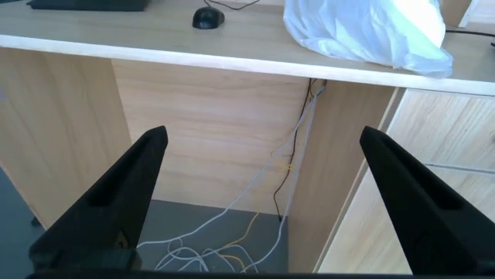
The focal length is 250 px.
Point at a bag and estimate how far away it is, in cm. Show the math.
Location: (371, 32)
Edge pixels: (294, 39), (443, 39)
Size in pixels = 443 − 294 = 149 px
True size ≈ 19.9 cm
Depth = focal length × true size / size in pixels = 250 × 19.9 / 149 = 33.4 cm
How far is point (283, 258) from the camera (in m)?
1.061
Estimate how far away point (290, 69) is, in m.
0.345
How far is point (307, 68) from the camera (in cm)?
34.1
